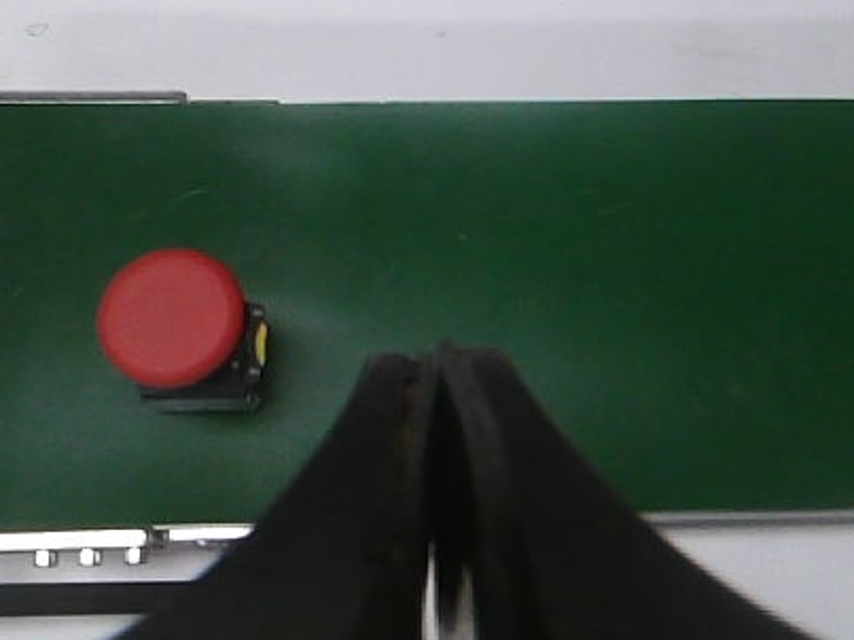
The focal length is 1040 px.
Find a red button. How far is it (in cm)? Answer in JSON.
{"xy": [170, 312], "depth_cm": 30.6}
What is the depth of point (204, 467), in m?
0.332
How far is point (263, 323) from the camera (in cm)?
34.0
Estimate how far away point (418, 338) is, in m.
0.350
